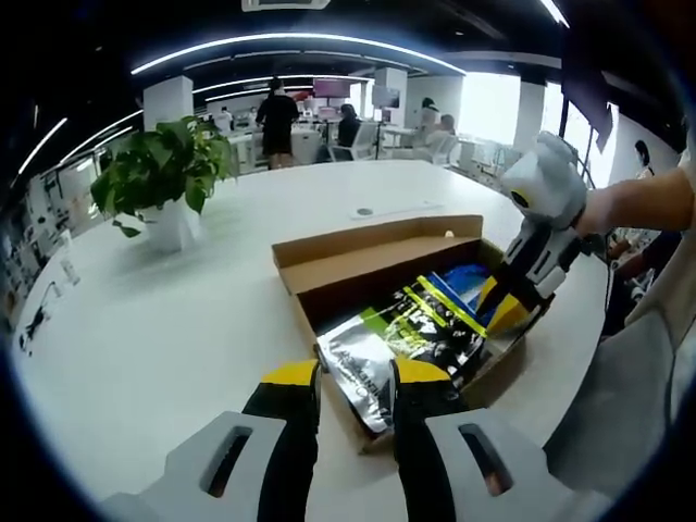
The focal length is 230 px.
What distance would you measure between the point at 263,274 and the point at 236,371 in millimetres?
184

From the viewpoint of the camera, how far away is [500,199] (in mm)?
793

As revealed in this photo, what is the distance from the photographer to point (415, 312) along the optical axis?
0.816 feet

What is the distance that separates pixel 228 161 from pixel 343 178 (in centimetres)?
45.5

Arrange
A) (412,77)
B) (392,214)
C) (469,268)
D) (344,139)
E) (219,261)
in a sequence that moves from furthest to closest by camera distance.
(412,77)
(344,139)
(392,214)
(219,261)
(469,268)

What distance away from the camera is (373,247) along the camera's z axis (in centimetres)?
41.5

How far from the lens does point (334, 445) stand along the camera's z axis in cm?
16.9

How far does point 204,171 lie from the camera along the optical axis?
0.392 m

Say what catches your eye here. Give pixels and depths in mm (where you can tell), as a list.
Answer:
- silver-and-green soft pouch (362,364): 212 mm
- white table (163,336)

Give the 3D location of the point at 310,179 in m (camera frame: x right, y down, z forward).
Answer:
(-0.172, -0.295, 0.810)

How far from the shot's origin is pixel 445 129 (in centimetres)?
253.1

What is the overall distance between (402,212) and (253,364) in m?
0.502

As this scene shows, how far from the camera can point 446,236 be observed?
400 mm

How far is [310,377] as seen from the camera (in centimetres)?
8.6

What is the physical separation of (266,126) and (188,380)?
2.772m

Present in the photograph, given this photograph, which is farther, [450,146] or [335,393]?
[450,146]

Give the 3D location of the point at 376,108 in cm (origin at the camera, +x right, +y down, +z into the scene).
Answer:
(33.7, -251.3, 322.4)

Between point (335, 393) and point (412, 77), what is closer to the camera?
point (335, 393)
